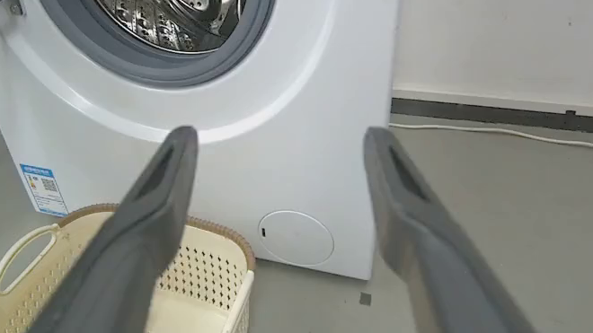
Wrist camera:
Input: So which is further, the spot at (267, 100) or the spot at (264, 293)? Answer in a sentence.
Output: The spot at (264, 293) is more distant.
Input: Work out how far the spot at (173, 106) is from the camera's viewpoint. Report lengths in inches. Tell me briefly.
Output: Maybe 23.3 inches.
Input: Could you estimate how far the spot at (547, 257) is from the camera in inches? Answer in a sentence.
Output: I'd estimate 29.8 inches.
